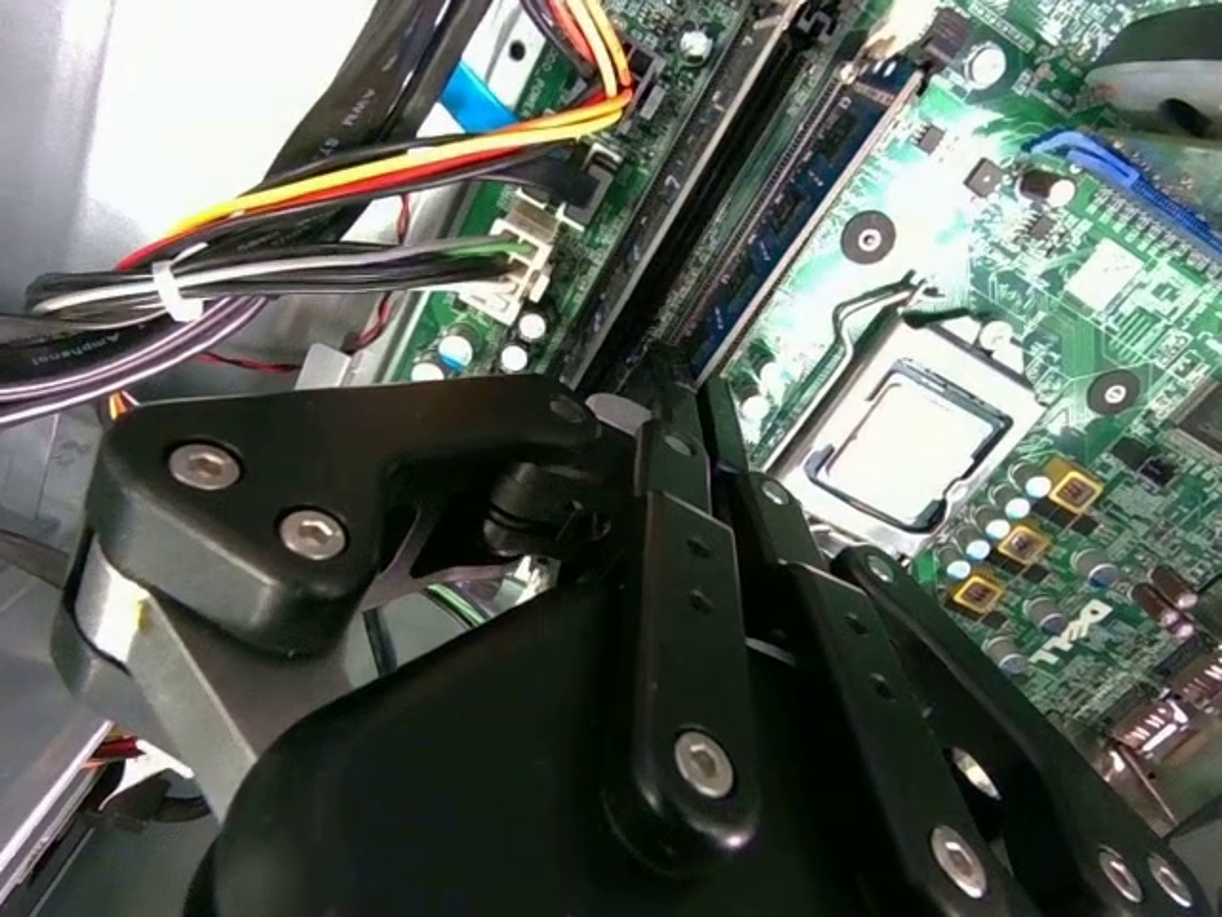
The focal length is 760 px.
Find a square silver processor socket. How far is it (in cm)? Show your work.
Location: (923, 415)
Edge pixels: (841, 530), (971, 347)
Apparent span = √((971 − 841)² + (530 − 347)²) = 224 px
Real span ≈ 5.5 cm
Distance = focal length × real span / apparent span = 760 × 5.5 / 224 = 18.7 cm
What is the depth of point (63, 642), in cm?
8.2
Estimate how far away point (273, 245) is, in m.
0.119
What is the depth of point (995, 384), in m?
0.177
